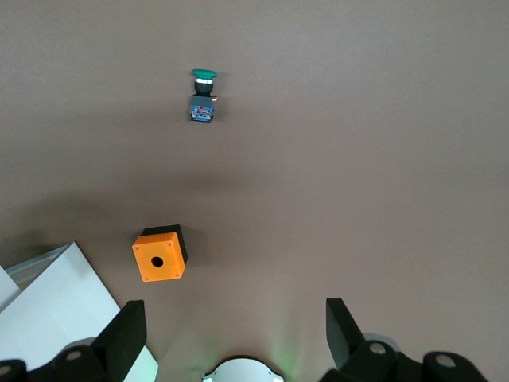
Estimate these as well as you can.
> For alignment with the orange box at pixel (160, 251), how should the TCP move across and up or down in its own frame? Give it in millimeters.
left by 153 millimeters and down by 85 millimeters
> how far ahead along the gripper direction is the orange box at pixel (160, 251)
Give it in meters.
0.365 meters
